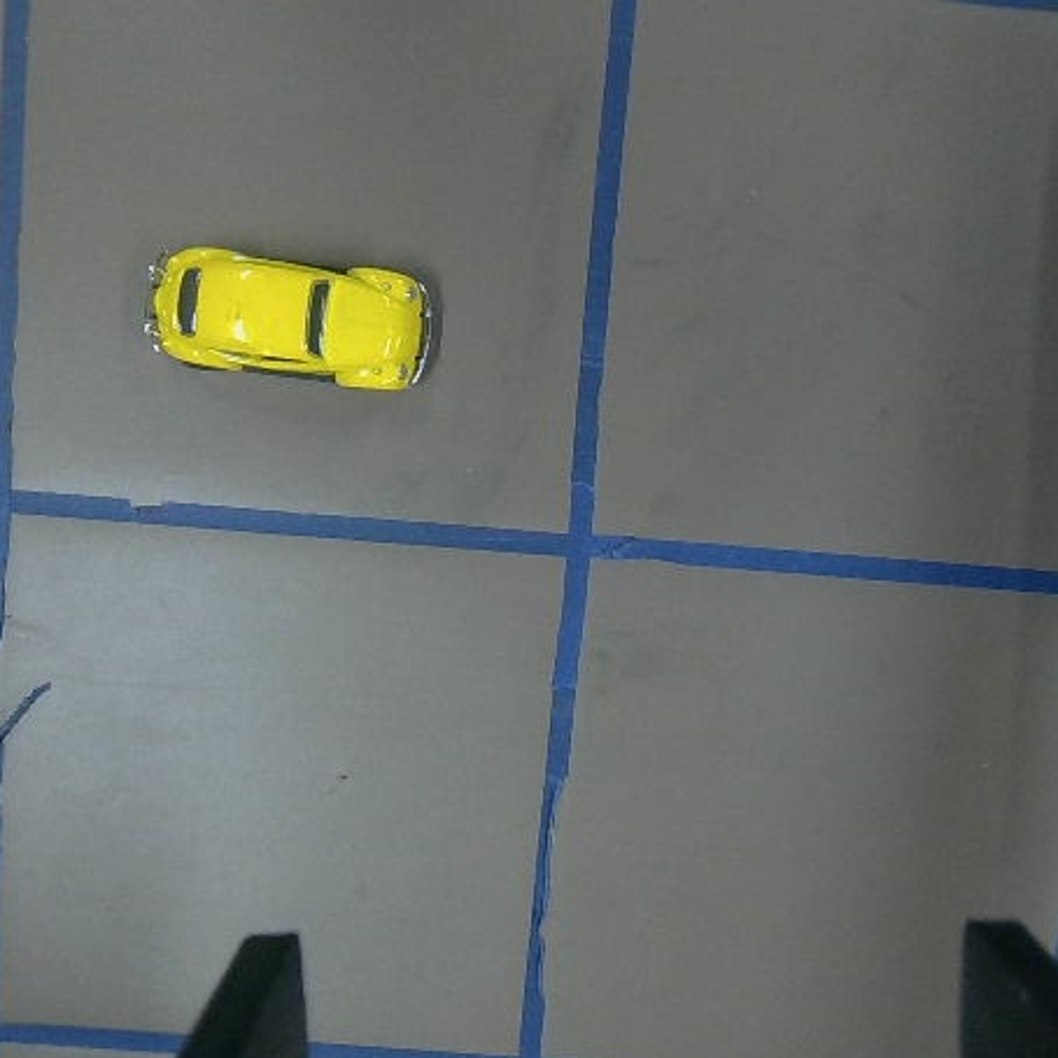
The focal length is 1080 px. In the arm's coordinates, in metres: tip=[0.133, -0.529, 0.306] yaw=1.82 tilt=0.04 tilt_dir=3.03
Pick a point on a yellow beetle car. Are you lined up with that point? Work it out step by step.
Yellow beetle car: at (227, 308)
Where the gripper would land: (567, 651)
Gap right in the picture ≈ -0.131 m
Gap up in the picture ≈ 0.143 m
Picture right, in the arm's axes = (cos(yaw), sin(yaw)) = (cos(1.82), sin(1.82)) = (-0.247, 0.969)
Picture up, in the arm's axes = (-sin(yaw), cos(yaw)) = (-0.969, -0.247)
Move = gap right × picture right + gap up × picture up = -0.131 × (-0.247, 0.969) + 0.143 × (-0.969, -0.247) = (-0.106, -0.162) m
Target = tip + move = (0.133, -0.529) + (-0.106, -0.162) = (0.027, -0.691) m
Distance to move = √((-0.106)² + (-0.162)²) = 0.194 m
Lined up (within 0.02 m)? 0.194 ≥ 0.02, so no
